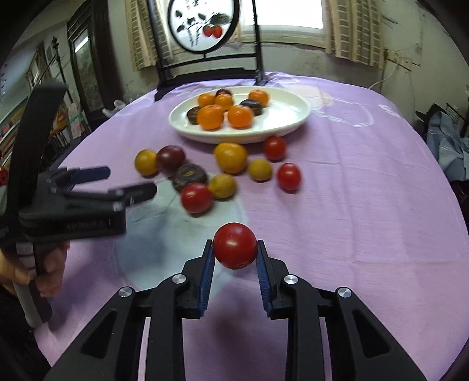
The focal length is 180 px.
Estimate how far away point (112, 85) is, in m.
1.073
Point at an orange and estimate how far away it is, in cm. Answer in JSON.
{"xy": [210, 117], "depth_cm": 26.5}
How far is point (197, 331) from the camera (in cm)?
11.2
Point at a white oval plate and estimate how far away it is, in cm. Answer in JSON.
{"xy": [287, 110], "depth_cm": 31.7}
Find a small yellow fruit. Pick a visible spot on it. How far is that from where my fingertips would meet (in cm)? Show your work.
Where the fingertips would meet: pixel (236, 249), depth ≈ 12.9 cm
Small yellow fruit: pixel (259, 168), depth ≈ 19.9 cm
Ahead = object depth - fingertip depth = 19.9 - 12.9 = 7.0 cm
Right of the fingertips ≈ 2.6 cm
Down from the fingertips ≈ -7.1 cm
Total distance = √(ahead² + right² + down²) = √(7.0² + 2.6² + (-7.1)²) = 10.3 cm
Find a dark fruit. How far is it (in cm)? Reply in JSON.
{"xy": [171, 156], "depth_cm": 21.0}
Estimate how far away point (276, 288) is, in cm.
7.1
